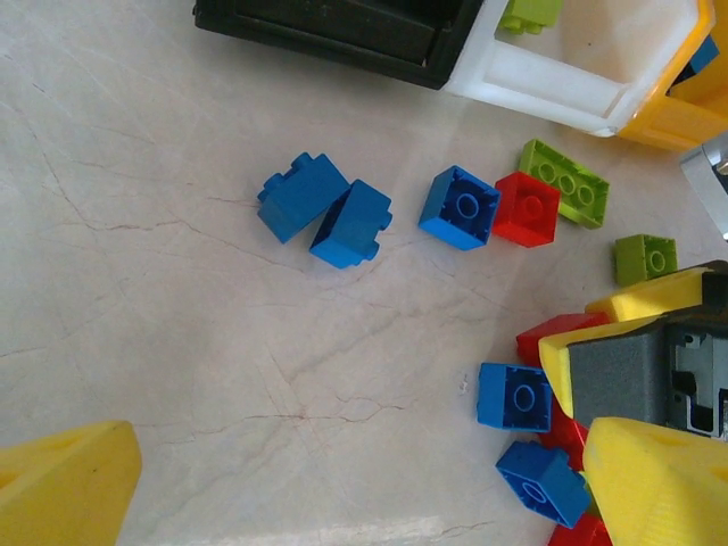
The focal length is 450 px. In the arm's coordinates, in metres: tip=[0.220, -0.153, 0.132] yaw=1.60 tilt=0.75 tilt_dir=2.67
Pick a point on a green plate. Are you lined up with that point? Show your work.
Green plate: at (565, 180)
Going straight down, the gripper lands at: (252, 399)
Gap right in the picture ≈ 0.184 m
Gap up in the picture ≈ 0.124 m
Picture right, in the arm's axes = (cos(yaw), sin(yaw)) = (cos(1.60), sin(1.60)) = (-0.029, 1.000)
Picture up, in the arm's axes = (-sin(yaw), cos(yaw)) = (-1.000, -0.029)
Move = gap right * picture right + gap up * picture up = 0.184 * (-0.029, 1.000) + 0.124 * (-1.000, -0.029) = (-0.129, 0.180) m
New position = tip + move = (0.220, -0.153) + (-0.129, 0.180) = (0.091, 0.027) m
Distance to move = sqrt((-0.129)^2 + 0.180^2) = 0.221 m
Lined up (within 0.02 m)? 0.221 >= 0.02, so no
